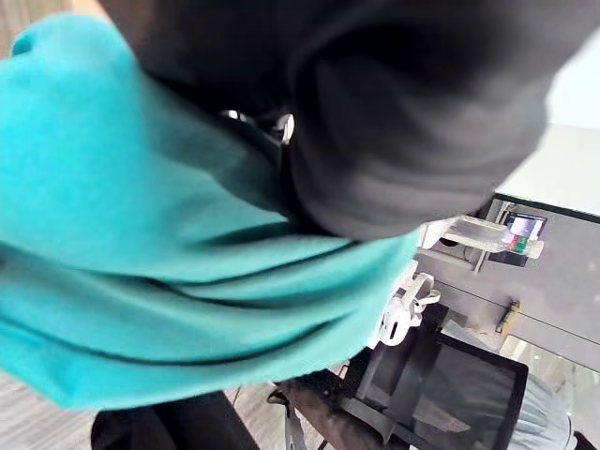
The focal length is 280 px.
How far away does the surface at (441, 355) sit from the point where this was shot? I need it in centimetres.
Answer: Close to 100.4cm.
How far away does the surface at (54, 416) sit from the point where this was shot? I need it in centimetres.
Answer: Close to 69.8cm.
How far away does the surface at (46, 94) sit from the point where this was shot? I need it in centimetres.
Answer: Close to 6.8cm.
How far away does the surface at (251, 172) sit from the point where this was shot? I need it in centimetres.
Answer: Close to 7.6cm.
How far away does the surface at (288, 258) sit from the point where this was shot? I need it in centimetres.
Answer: Close to 7.4cm.
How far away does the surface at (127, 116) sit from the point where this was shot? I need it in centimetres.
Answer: Close to 6.9cm.
